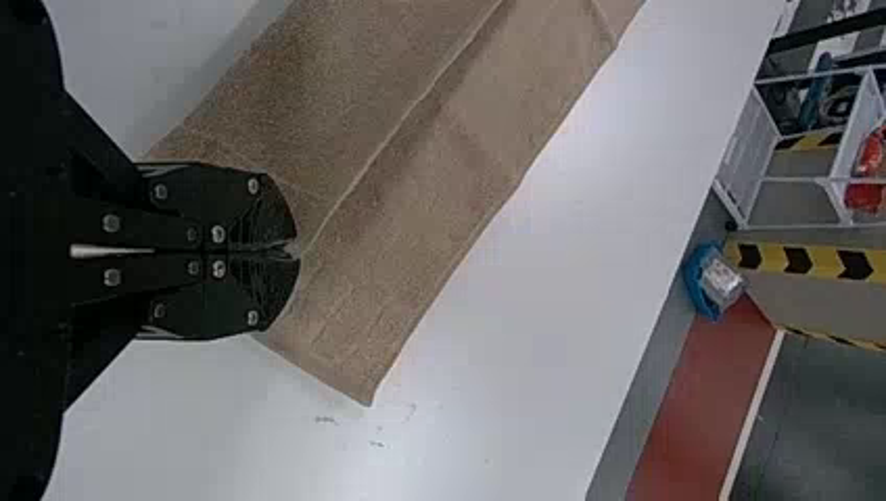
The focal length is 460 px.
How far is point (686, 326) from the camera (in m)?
2.085
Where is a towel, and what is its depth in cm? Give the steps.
Location: (418, 178)
Edge pixels: (257, 37), (500, 205)
Size in the image = √((500 − 257)² + (205 − 37)²) = 295 px
True size ≈ 20.8 cm
Depth = focal length × true size / size in the image = 460 × 20.8 / 295 = 32.4 cm
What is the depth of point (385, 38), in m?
0.285
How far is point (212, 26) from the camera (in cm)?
26.4
